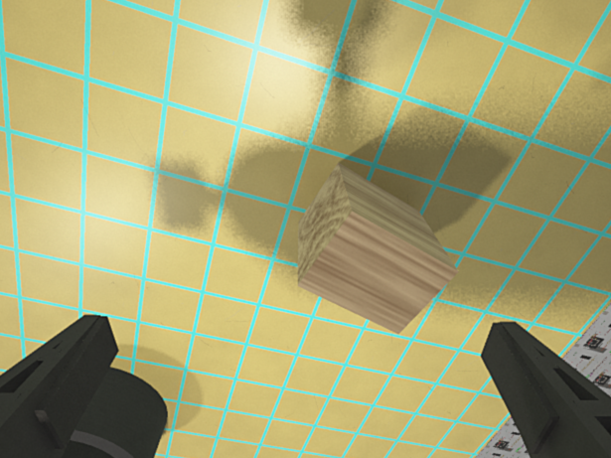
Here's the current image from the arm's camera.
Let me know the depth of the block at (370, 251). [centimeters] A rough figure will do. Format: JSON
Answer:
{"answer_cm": 15}
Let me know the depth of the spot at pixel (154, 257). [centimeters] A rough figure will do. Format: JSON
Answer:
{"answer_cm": 22}
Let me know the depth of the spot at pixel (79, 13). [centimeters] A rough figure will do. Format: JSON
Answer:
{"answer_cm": 16}
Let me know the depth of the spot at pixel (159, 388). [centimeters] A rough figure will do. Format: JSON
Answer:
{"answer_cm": 28}
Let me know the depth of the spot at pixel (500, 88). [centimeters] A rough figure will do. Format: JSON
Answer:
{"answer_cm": 18}
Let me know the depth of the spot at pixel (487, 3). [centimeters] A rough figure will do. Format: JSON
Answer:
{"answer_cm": 16}
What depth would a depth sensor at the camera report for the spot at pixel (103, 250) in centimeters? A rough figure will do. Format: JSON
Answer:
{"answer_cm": 22}
